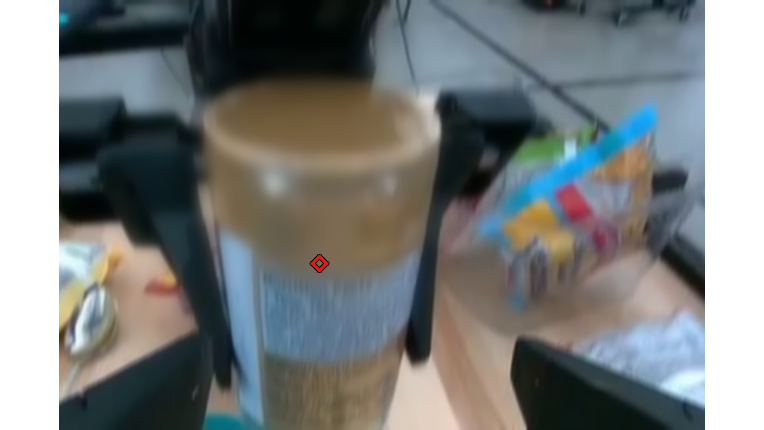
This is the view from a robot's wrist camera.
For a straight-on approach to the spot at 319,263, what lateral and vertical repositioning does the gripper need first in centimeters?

Left by 1.1 cm; up by 1.8 cm.

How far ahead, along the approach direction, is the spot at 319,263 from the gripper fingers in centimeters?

Approx. 1.1 cm.

